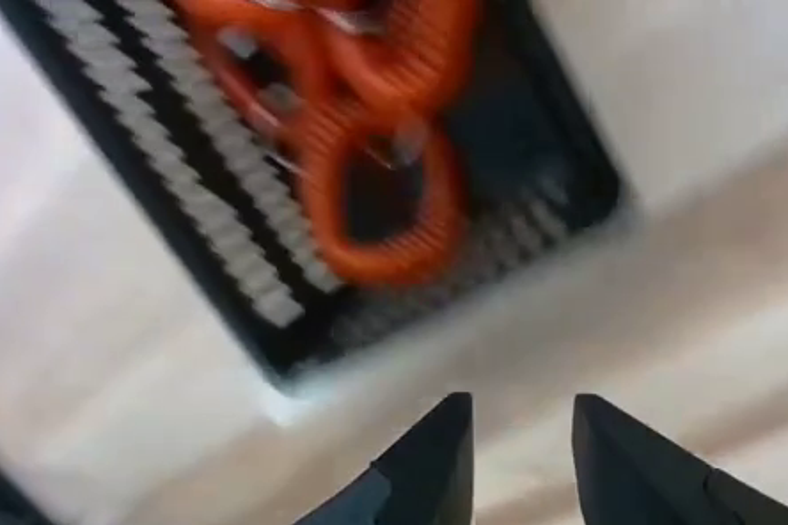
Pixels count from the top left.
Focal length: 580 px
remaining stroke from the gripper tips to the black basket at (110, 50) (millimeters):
76
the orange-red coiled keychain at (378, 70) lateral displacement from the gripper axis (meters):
left by 0.038
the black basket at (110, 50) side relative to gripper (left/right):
left
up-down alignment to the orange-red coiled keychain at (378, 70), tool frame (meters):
up by 0.067
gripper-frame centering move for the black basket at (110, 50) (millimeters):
left by 112; up by 73
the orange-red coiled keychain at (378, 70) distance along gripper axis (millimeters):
74
